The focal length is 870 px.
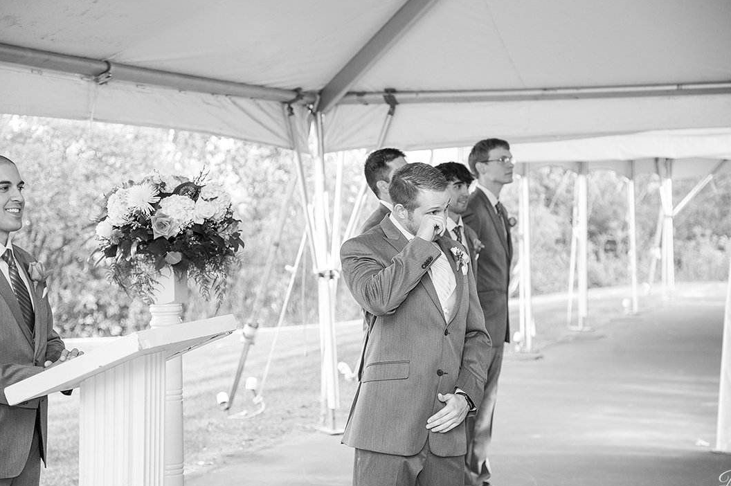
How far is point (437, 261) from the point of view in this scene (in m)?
3.33

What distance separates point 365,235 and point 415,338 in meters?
0.47

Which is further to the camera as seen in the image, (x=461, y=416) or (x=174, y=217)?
(x=174, y=217)

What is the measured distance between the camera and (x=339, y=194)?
8151 millimetres

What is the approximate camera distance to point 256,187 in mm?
17689

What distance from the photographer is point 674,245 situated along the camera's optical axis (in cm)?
4278

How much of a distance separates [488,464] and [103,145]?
397 inches

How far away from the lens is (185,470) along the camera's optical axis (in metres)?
7.11

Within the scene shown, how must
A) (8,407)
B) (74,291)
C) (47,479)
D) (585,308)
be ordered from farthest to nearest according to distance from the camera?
(585,308) > (74,291) > (47,479) > (8,407)

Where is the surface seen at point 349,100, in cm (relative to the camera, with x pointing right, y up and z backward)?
(-13, 110, -672)

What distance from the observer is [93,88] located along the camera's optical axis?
4920mm

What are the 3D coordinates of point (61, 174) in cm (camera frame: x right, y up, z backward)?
(-491, 111, -1401)

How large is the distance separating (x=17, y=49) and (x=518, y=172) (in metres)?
11.3

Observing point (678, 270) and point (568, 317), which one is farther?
point (678, 270)

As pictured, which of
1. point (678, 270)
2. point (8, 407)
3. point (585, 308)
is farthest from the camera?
point (678, 270)

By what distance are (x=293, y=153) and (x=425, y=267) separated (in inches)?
156

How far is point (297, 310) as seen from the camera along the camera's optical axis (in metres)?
17.8

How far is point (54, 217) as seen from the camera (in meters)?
13.7

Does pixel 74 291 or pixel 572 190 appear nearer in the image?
pixel 74 291

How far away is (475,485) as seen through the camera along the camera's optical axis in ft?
18.5

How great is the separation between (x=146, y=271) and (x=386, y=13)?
98.6 inches

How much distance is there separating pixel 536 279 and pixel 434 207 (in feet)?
92.6

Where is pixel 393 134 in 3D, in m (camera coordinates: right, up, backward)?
(0.21, 0.83, -6.67)
